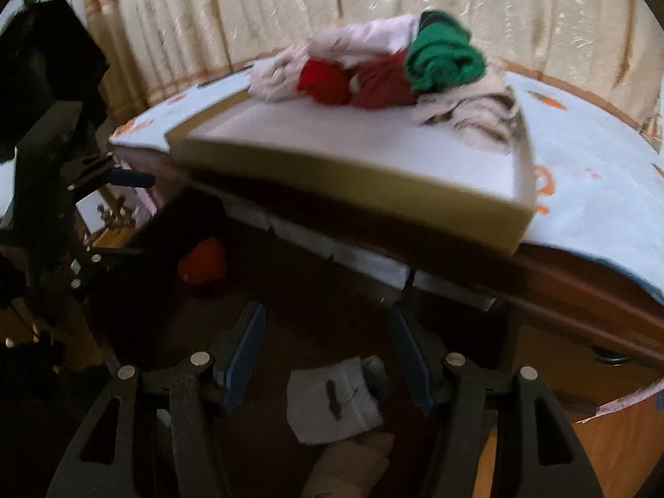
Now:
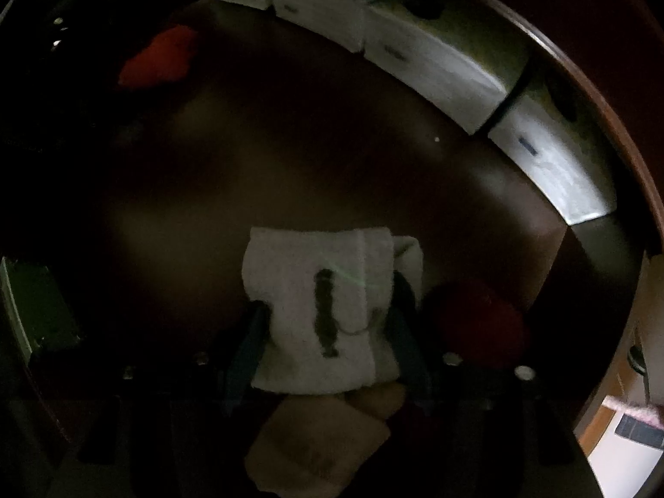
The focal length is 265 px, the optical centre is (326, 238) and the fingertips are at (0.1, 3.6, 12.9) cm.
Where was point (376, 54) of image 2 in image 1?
[339, 258]
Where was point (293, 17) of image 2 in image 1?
[286, 237]
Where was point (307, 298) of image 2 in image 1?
[323, 395]
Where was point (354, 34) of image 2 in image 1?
[325, 249]
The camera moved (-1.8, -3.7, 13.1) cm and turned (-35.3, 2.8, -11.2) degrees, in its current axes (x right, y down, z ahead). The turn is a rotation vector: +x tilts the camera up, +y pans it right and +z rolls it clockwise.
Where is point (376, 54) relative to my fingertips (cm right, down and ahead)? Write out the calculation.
Match in image 1: (339, 258)
Lens distortion: too large to triangulate
Depth ≈ 14.3 cm
Right of the camera ≈ 3.3 cm
Down from the camera ≈ -12.2 cm
From the fingertips = (right, down, depth) - fingertips = (3.3, -12.2, 14.3) - (0.1, 3.6, 12.9) = (3.2, -15.8, 1.4) cm
Is that point where the fingertips would close? no
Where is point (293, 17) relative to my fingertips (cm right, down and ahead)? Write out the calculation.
Match in image 1: (286, 237)
Lens distortion: too large to triangulate
Depth ≈ 15.3 cm
Right of the camera ≈ -2.5 cm
Down from the camera ≈ -17.3 cm
From the fingertips = (right, down, depth) - fingertips = (-2.5, -17.3, 15.3) - (0.1, 3.6, 12.9) = (-2.6, -20.9, 2.4) cm
Is that point where the fingertips would close? no
